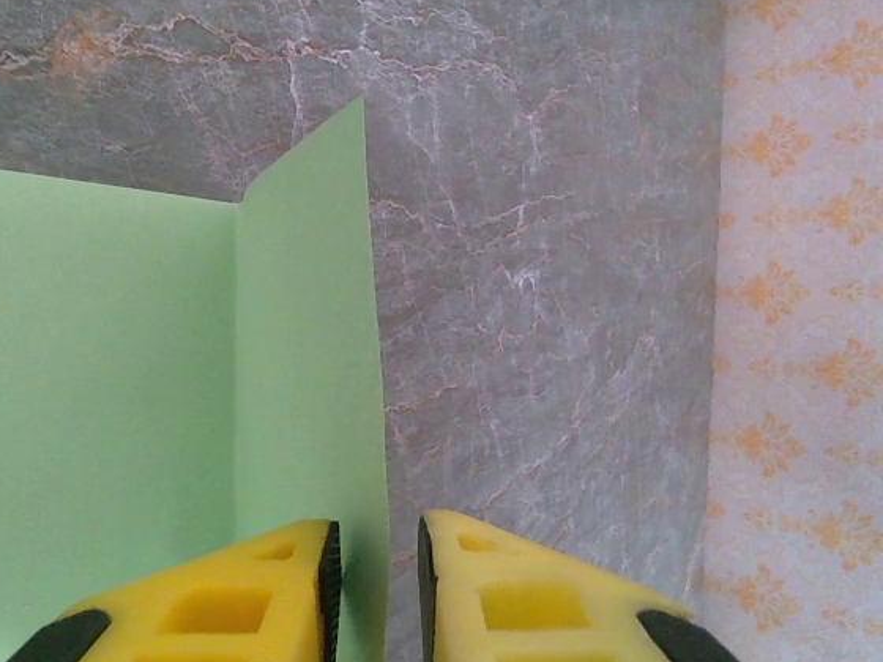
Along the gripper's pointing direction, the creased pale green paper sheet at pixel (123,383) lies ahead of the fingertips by 4.2 cm.
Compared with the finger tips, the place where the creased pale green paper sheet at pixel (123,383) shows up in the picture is higher.
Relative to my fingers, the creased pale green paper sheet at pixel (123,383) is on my left.
